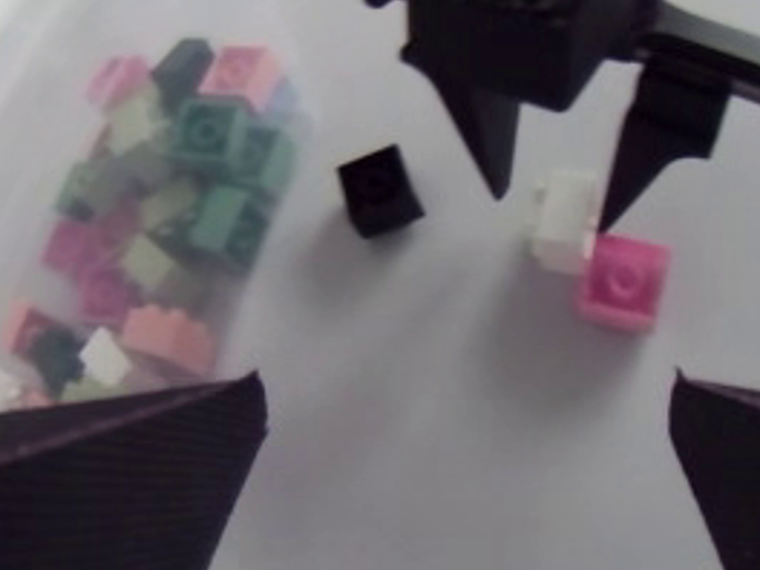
[request] Planning a pinch grasp: is the pink brick at (629, 263) narrower than the 1 centimeter finger gap? Return a boolean.
[reply] False
[request] Please report the distance between the lens and the container at (15, 249). Report lengths in centimetres. Leave out the unit.
[reply] 15.6
[request] Please give distance of the container at (15, 249) from the pink brick at (629, 263). Report lengths in centimetres. Leave out the unit.
[reply] 21.6
